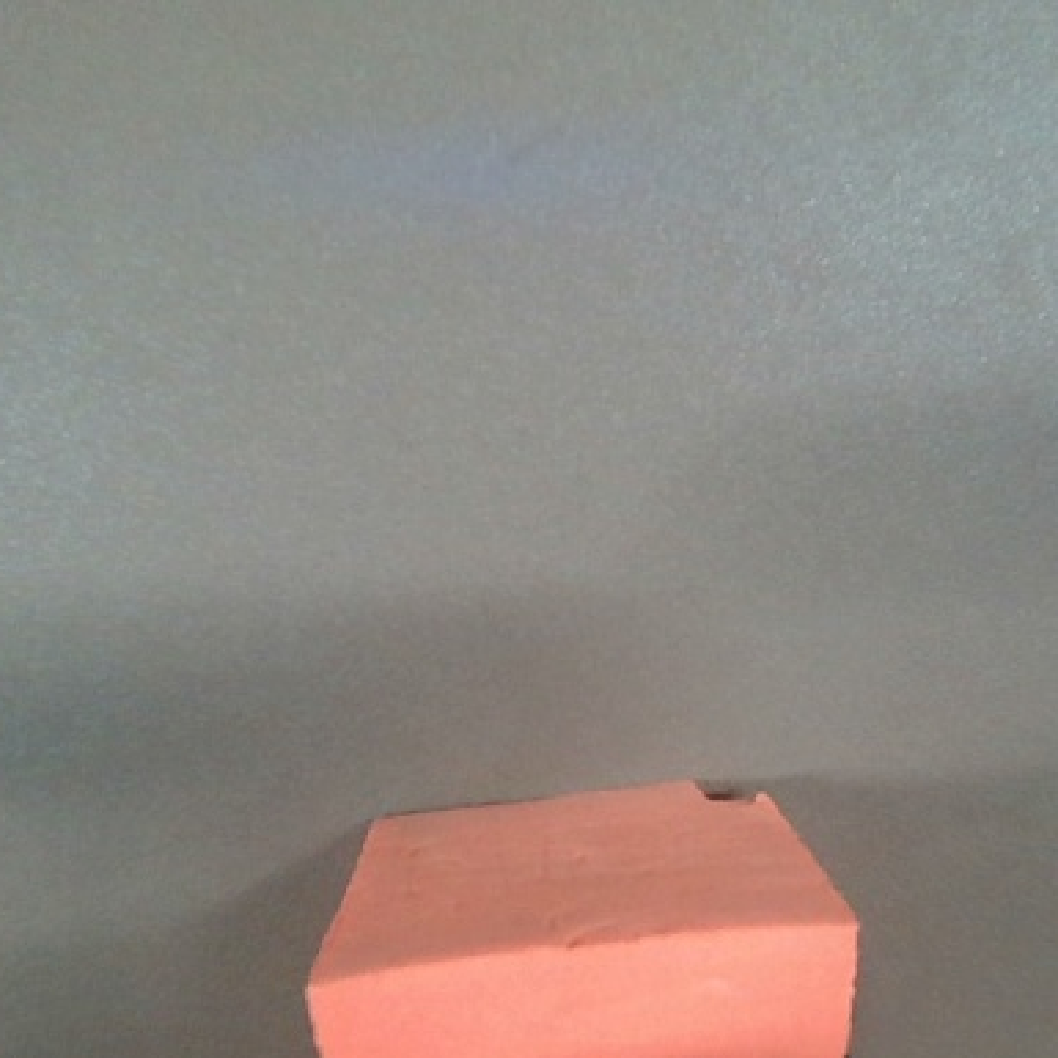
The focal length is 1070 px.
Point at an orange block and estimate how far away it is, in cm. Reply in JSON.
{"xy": [583, 1001], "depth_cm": 11.7}
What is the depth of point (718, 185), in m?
0.156
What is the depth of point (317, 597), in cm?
16.1
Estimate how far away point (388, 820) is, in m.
0.167
